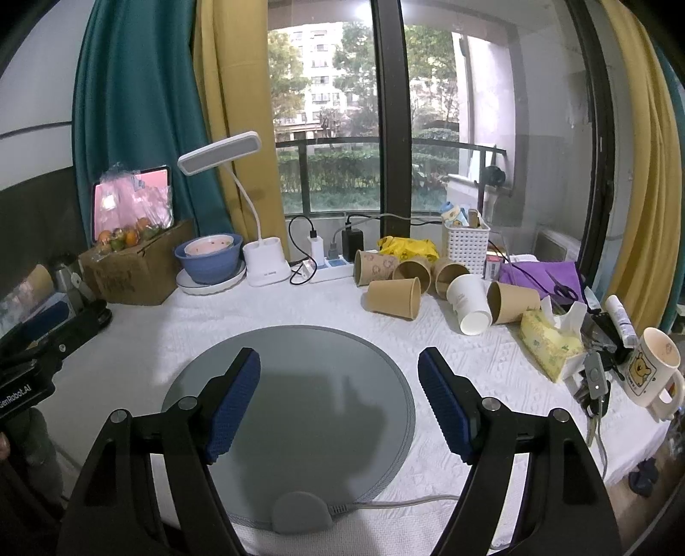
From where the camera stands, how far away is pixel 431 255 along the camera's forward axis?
54.5cm

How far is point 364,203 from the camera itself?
70.7 centimetres

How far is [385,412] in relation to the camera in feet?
0.872

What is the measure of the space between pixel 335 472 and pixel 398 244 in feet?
1.519

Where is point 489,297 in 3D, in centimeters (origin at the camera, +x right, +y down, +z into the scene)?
(26.2, 3.1, 40.7)

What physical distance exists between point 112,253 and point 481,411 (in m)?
0.645

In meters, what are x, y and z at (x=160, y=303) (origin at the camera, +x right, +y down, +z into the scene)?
(-0.394, 0.051, 0.485)

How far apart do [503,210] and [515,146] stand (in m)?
0.529

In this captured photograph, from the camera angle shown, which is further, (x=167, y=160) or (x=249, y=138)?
(x=167, y=160)

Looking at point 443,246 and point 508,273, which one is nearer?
point 508,273

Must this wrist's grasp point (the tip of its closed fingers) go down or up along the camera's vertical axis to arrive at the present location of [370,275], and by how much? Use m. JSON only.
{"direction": "up", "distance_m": 0.045}

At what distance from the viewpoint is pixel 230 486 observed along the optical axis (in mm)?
180

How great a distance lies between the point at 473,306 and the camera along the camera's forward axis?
354mm

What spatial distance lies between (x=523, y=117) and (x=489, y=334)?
2047mm

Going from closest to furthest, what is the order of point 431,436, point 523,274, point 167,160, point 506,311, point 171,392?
point 431,436 → point 171,392 → point 506,311 → point 523,274 → point 167,160

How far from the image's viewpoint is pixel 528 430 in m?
0.058

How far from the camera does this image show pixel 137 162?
0.506m

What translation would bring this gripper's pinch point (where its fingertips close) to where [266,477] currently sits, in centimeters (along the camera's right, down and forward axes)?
(-7.2, 15.4, 6.5)

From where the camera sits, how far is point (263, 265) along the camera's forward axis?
586mm

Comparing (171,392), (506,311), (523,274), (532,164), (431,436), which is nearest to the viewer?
(431,436)

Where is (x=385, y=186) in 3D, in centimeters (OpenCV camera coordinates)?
(11.4, -23.2, 62.1)

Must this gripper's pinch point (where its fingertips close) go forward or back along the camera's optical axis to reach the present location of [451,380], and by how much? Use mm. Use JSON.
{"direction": "back", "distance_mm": 44}

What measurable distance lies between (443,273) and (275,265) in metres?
0.366

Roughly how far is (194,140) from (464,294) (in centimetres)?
61.7

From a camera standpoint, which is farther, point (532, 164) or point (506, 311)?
point (532, 164)

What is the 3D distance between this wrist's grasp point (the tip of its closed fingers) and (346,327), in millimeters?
293

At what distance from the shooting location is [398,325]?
0.417m
